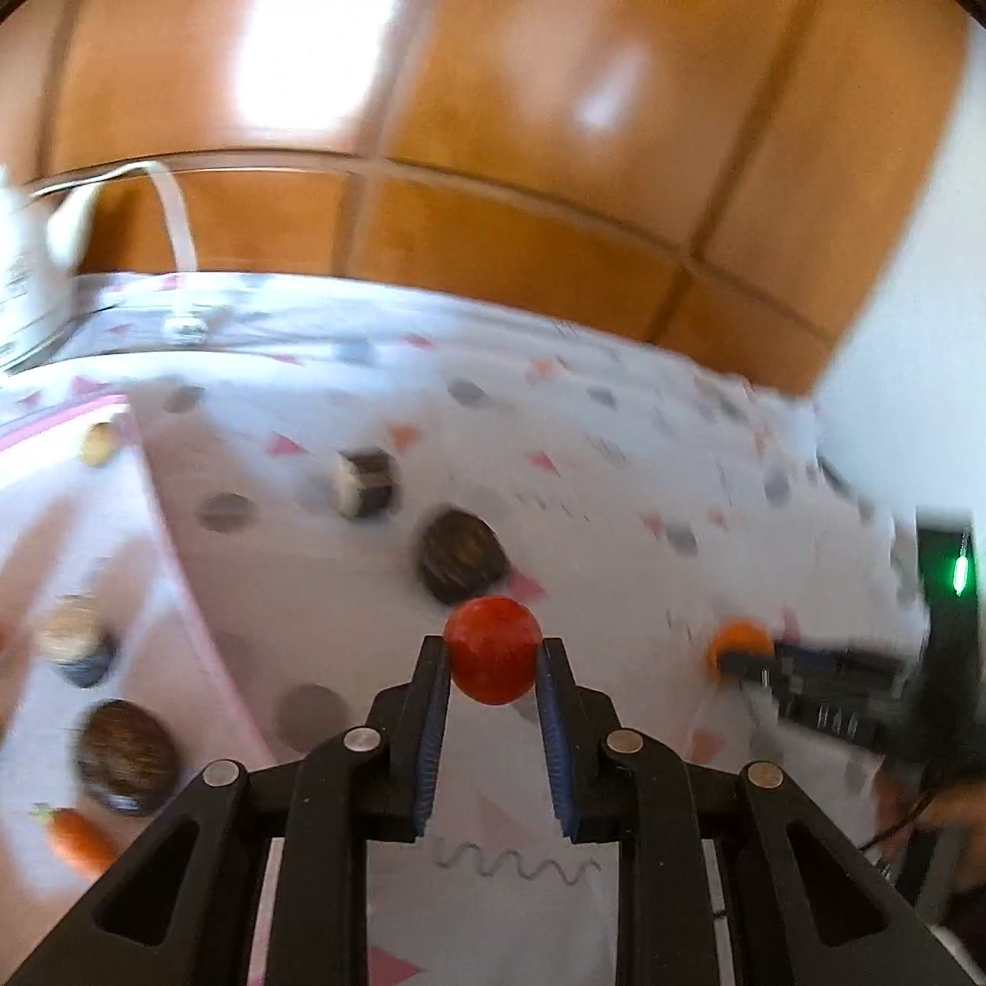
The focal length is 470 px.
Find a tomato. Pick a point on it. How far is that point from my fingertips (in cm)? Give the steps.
Where the fingertips would meet: pixel (488, 650), depth: about 13.1 cm
Tomato: pixel (491, 635), depth: about 12.1 cm
Forward = object depth - fingertip depth = 12.1 - 13.1 = -1.0 cm
Right of the fingertips: about 0.1 cm
Down from the fingertips: about -0.7 cm
Straight-line distance = sqrt(forward^2 + right^2 + down^2) = sqrt((-1.0)^2 + 0.1^2 + (-0.7)^2) = 1.2 cm
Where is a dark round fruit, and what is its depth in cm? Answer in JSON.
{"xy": [129, 764], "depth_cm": 10.6}
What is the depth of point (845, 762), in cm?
22.5
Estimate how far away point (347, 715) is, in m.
0.17
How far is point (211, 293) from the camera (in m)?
0.36
